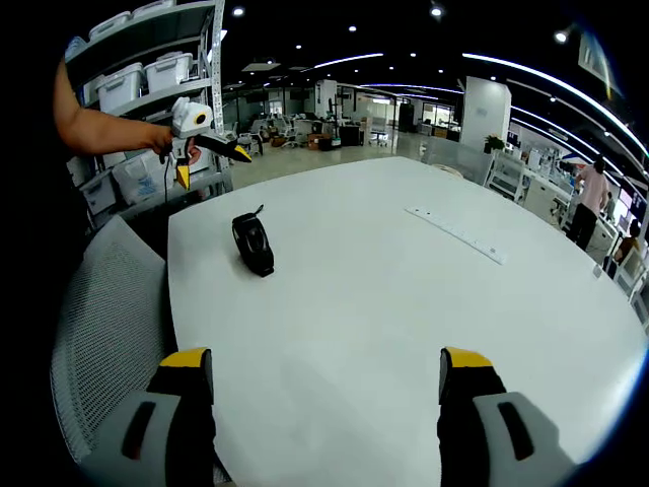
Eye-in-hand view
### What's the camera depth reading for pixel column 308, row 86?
5.12 m.

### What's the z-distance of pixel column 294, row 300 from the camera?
0.31 m.

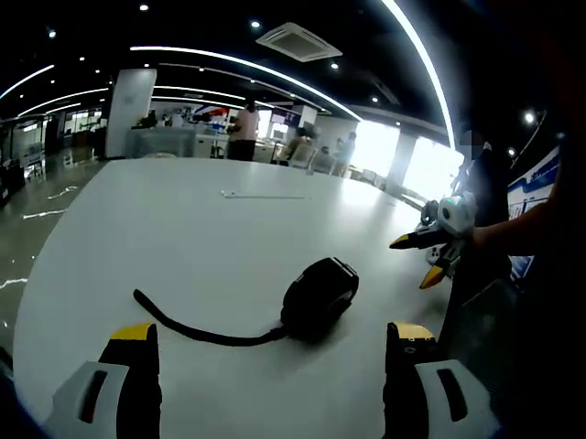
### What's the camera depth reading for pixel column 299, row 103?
5.73 m.

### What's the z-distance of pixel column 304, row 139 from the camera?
3.40 m.

